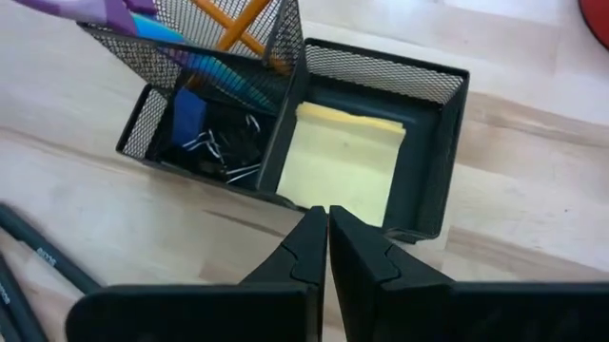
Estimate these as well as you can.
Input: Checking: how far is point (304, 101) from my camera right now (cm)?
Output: 23
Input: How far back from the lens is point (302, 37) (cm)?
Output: 19
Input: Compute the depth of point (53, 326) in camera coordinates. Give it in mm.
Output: 216
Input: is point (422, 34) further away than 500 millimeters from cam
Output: Nope.
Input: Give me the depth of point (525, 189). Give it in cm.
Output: 21
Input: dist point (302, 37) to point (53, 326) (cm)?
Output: 26
